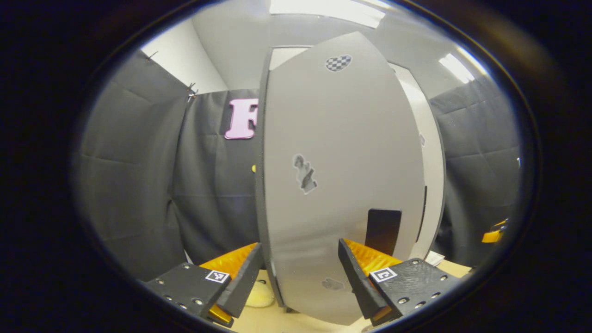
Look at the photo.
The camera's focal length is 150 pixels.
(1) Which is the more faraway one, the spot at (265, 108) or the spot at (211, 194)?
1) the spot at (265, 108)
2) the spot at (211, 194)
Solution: 2) the spot at (211, 194)
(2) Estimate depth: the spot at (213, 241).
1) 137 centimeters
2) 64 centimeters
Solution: 2) 64 centimeters
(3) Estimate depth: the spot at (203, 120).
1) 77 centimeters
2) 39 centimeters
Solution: 1) 77 centimeters
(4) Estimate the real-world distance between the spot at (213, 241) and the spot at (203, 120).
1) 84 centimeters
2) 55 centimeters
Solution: 1) 84 centimeters
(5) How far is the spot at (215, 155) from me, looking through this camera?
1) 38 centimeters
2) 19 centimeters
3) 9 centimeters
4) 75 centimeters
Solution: 4) 75 centimeters
